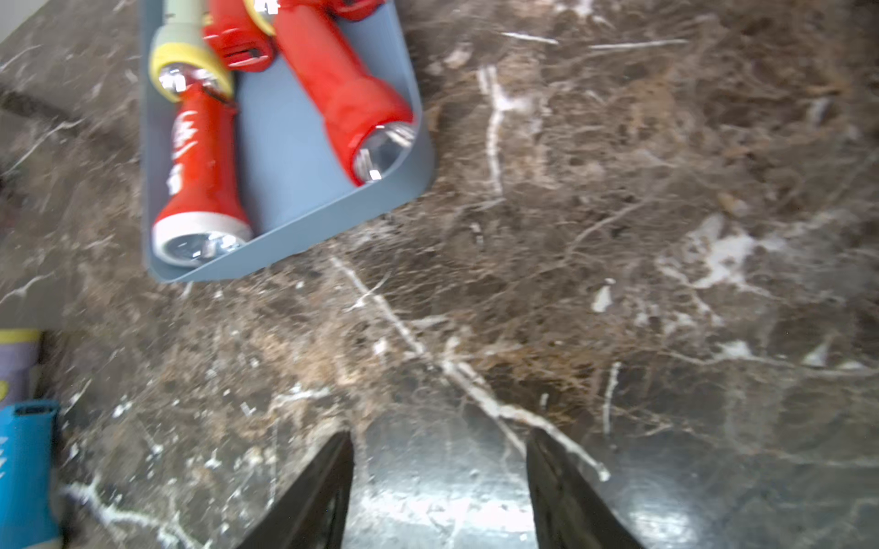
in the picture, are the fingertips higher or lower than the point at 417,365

lower

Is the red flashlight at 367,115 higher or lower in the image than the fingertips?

higher

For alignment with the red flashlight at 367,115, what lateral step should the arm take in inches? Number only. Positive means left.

+1.3

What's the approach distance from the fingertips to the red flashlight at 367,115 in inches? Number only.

3.7

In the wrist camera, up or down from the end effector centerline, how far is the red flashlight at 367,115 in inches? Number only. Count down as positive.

-3.3

